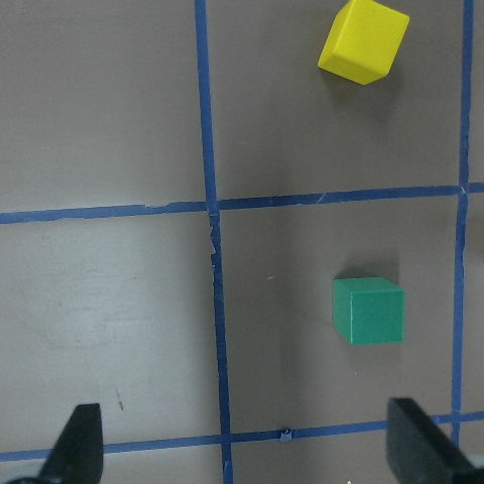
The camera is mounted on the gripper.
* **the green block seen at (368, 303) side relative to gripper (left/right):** right
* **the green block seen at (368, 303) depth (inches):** 16.2
